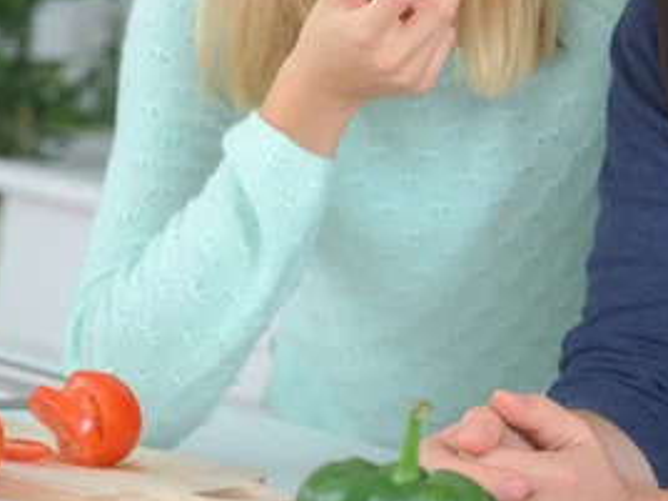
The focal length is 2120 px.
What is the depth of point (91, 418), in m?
1.529
